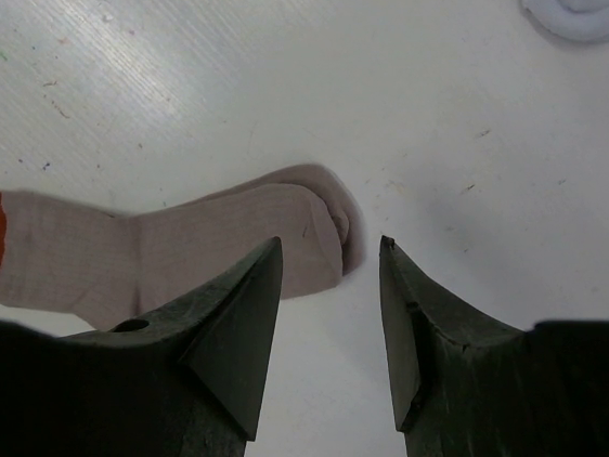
Is a rightward sweep from the image centre the one that risks meeting the grey-brown ribbed fabric sock at x=62, y=257?

No.

Turned upside down by a half turn, would the image show the grey-brown ribbed fabric sock at x=62, y=257 in its left half?

No.

